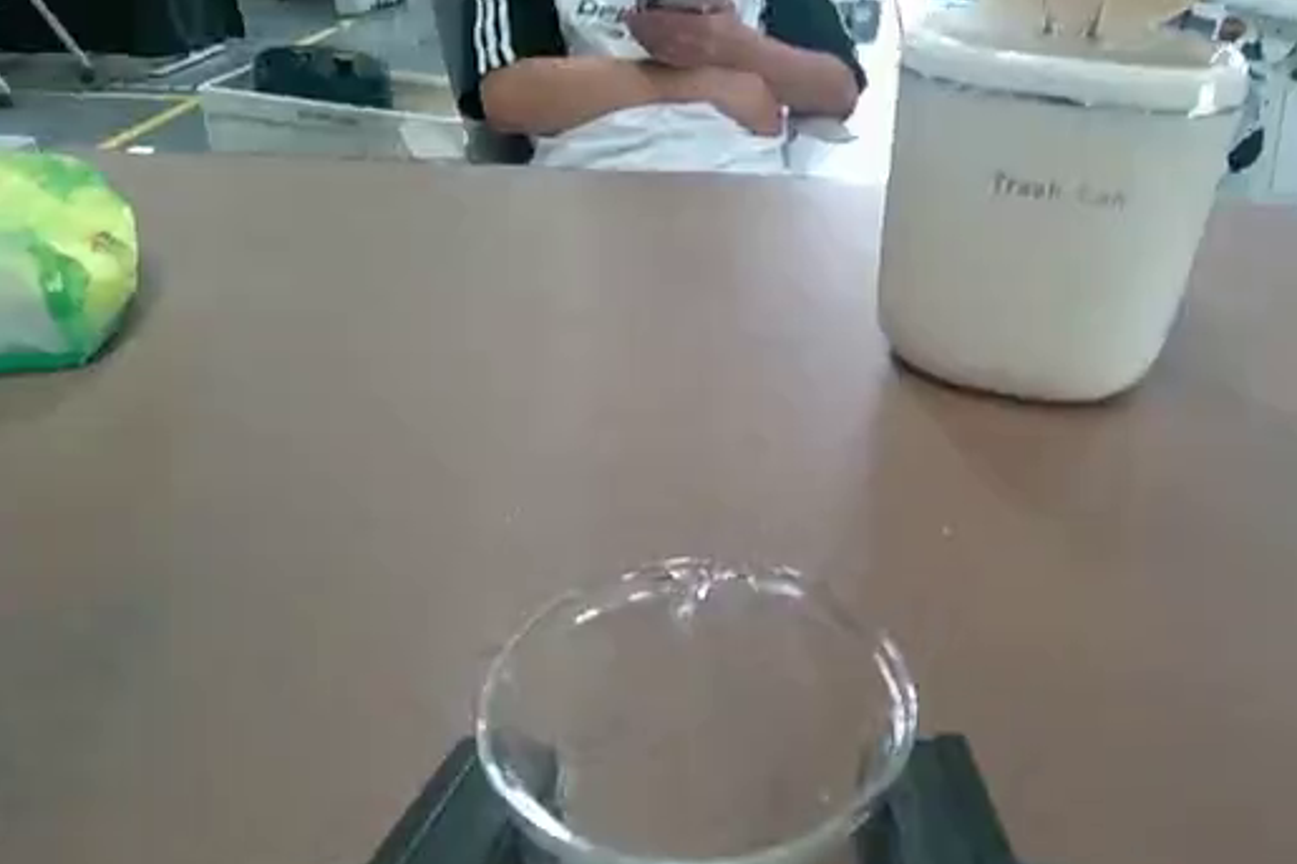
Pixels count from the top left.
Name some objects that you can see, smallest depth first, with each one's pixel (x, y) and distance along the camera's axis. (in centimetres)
white trash can: [1048, 202]; 35.3 cm
white plastic box: [424, 124]; 127.0 cm
black bag: [311, 74]; 155.5 cm

